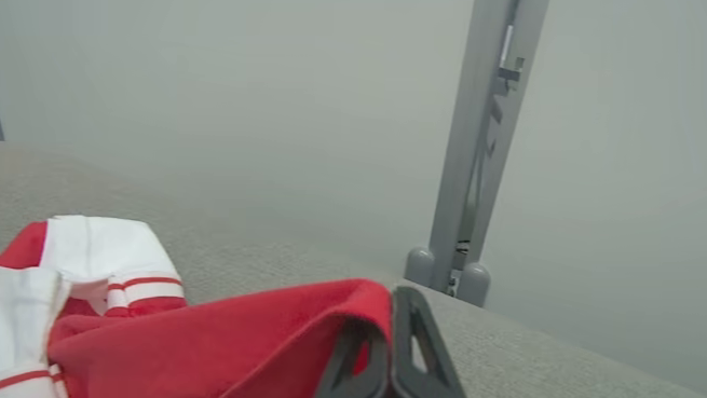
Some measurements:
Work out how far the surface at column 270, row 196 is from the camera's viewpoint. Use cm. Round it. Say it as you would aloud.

eighty-two centimetres

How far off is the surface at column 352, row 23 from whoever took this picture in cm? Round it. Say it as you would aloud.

sixty-five centimetres

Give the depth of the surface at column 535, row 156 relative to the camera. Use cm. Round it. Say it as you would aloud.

sixty centimetres

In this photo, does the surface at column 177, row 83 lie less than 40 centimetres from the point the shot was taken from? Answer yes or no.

no

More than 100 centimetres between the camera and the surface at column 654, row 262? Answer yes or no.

no

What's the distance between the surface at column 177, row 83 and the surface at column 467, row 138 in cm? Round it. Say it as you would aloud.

forty-six centimetres

